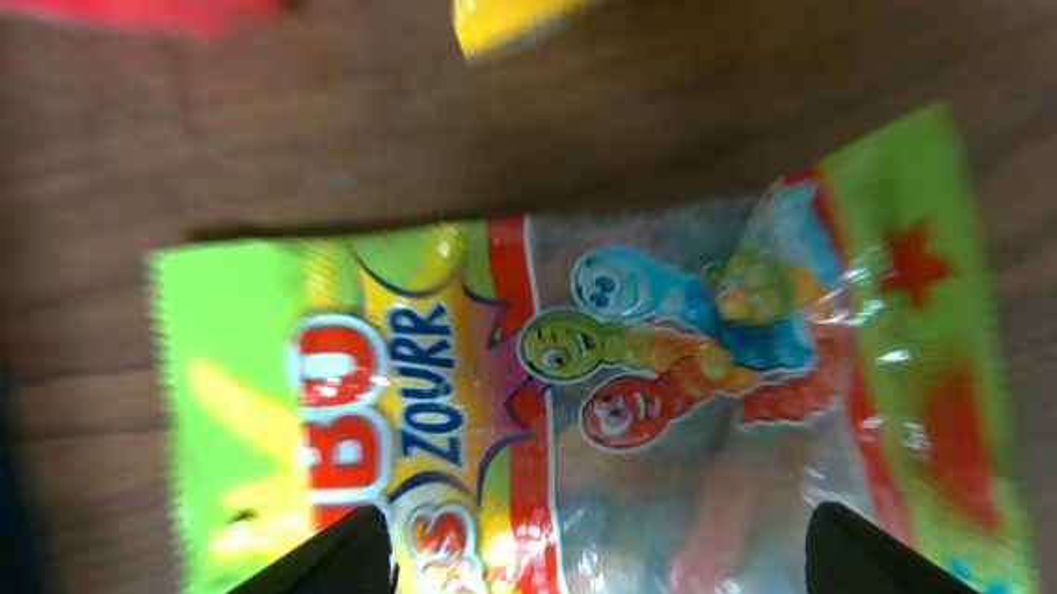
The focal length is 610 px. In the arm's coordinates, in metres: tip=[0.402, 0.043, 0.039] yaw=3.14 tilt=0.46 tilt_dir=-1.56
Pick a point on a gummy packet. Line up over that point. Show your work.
Gummy packet: pixel (592, 390)
Going straight down, the gripper lands at: (590, 505)
Offset right in the image: about 0.000 m
Offset up in the image: about 0.024 m
Image right, in the arm's axes = (cos(yaw), sin(yaw)) = (cos(3.14), sin(3.14)) = (-1.000, 0.002)
Image up, in the arm's axes = (-sin(yaw), cos(yaw)) = (-0.002, -1.000)
Move = offset right * image right + offset up * image up = 0.000 * (-1.000, 0.002) + 0.024 * (-0.002, -1.000) = (0.000, -0.024) m
New position = tip + move = (0.402, 0.043) + (0.000, -0.024) = (0.402, 0.019) m
Distance to move = sqrt(0.000^2 + (-0.024)^2) = 0.024 m
Lined up before moving (within 0.02 m)? 0.024 >= 0.02, so no
